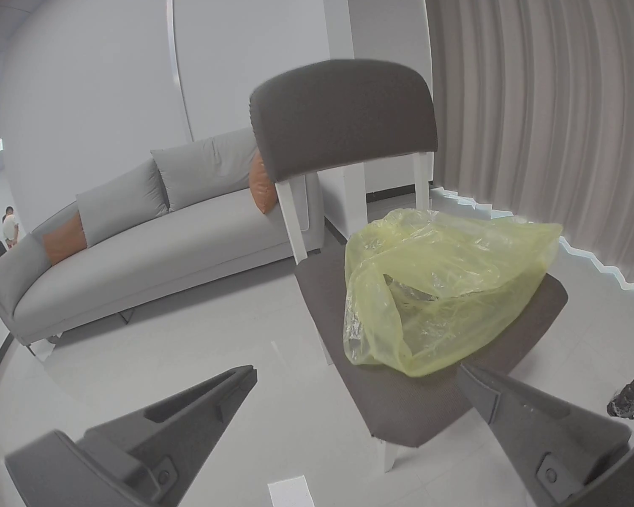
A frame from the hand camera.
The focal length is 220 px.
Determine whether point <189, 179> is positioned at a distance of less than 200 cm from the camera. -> yes
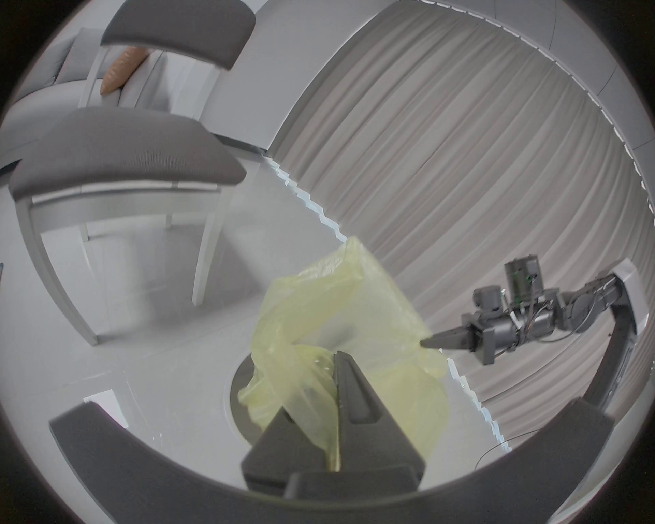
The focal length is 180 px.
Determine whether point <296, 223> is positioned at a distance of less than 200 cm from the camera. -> yes
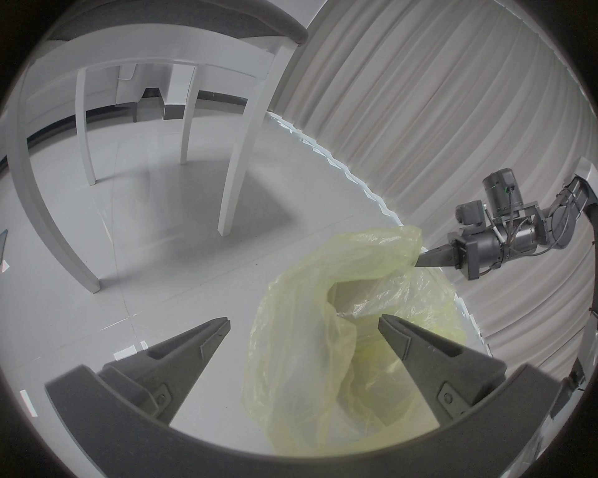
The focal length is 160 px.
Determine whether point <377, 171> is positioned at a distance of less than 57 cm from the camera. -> no
